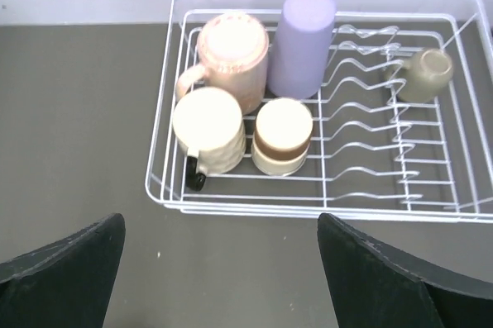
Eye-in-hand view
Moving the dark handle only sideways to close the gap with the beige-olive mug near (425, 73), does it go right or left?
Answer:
right
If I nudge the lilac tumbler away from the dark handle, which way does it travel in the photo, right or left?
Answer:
right
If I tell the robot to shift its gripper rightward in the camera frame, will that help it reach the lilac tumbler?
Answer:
yes
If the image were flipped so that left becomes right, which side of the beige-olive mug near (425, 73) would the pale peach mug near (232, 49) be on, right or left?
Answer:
right
